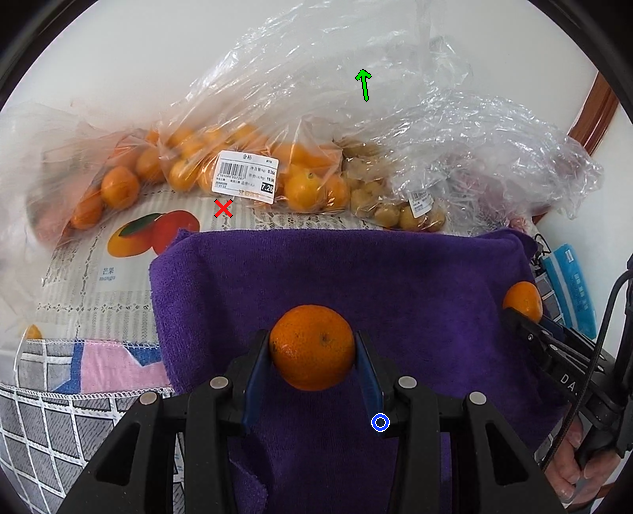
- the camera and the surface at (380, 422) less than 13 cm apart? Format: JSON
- {"answer": true}
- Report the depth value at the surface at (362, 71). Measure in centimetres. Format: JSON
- {"answer_cm": 15.0}
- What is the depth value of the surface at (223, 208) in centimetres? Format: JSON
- {"answer_cm": 19.0}
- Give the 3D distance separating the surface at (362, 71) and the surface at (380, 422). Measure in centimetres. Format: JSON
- {"answer_cm": 23.6}
